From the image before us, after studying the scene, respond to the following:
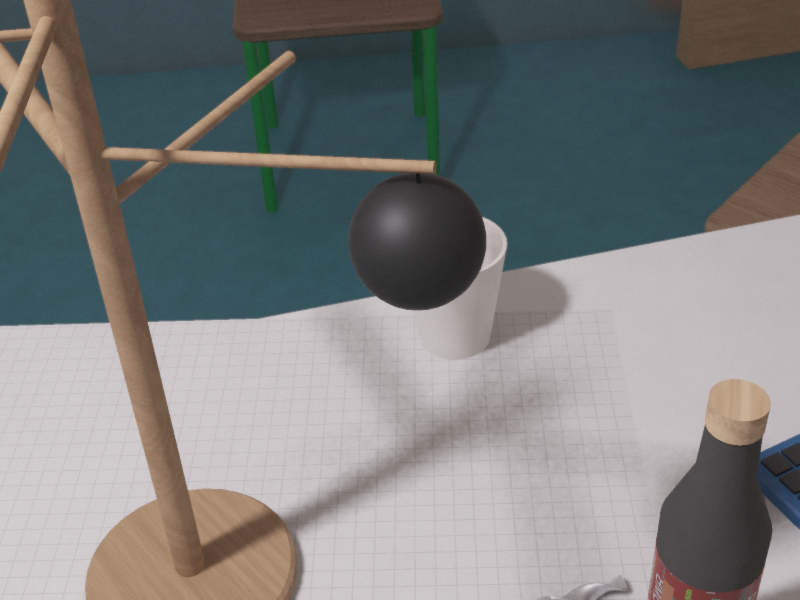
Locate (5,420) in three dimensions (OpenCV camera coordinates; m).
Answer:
(-0.314, 0.096, 0.919)

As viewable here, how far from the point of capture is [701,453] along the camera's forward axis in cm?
59.8

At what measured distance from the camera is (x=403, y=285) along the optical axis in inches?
21.05

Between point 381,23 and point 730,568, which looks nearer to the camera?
point 730,568

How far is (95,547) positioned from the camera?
0.816 metres

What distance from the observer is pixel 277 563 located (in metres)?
0.780

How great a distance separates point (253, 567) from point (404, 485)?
0.131 metres

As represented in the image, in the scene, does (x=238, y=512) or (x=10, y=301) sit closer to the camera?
(x=238, y=512)

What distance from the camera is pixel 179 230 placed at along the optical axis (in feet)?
8.656

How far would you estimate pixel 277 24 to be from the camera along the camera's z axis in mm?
2399

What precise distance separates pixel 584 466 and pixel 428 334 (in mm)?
171

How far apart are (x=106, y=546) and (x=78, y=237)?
1937 mm

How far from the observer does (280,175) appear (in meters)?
2.798

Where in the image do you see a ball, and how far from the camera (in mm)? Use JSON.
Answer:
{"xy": [417, 241], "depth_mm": 526}

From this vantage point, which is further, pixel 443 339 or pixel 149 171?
pixel 443 339

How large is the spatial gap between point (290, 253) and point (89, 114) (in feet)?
6.555

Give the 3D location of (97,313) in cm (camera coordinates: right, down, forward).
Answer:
(-63.3, 2.8, 241.9)

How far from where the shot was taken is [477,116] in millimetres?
2972
